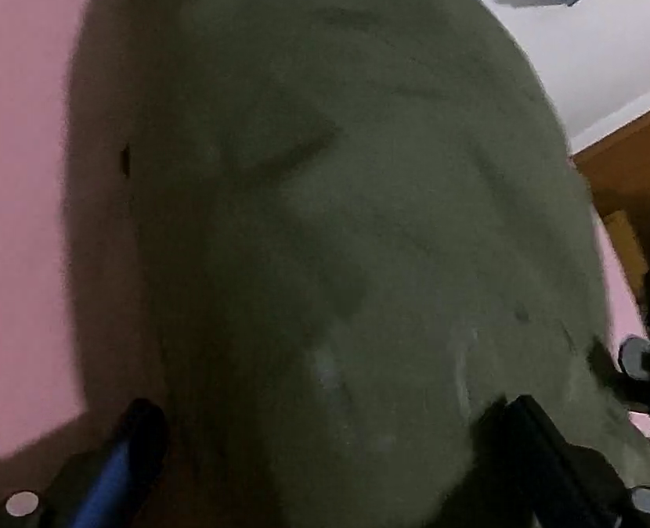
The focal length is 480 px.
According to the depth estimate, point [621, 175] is 185cm from the camera.
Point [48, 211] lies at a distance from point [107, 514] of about 8cm.
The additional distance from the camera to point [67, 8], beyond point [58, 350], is 3cm.
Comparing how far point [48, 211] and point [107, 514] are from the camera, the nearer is point [107, 514].
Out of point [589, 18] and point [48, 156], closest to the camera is point [48, 156].
